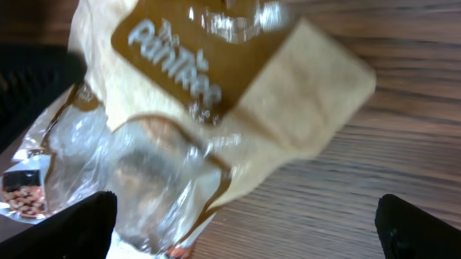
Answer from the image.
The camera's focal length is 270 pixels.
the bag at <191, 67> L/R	left
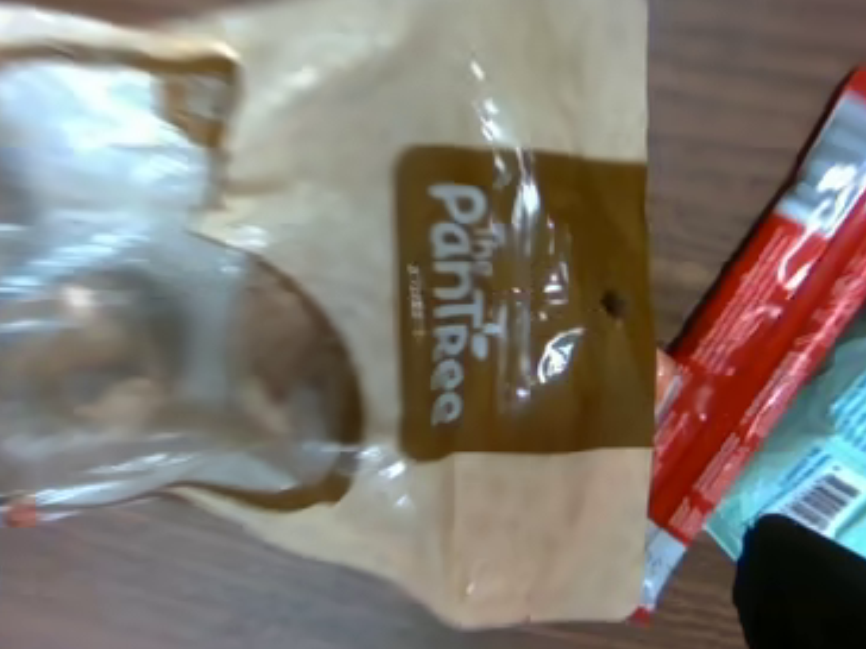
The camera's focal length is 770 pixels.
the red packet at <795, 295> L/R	right
